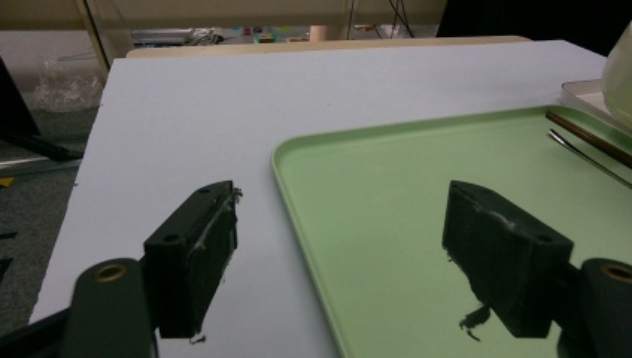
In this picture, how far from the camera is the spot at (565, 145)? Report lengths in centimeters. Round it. 34
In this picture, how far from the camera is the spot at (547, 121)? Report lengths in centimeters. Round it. 37
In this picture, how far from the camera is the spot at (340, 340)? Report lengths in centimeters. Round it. 17
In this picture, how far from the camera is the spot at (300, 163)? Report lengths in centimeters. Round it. 29
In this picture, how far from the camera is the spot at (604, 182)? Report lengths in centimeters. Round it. 30
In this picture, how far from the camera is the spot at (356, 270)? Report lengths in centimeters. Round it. 21
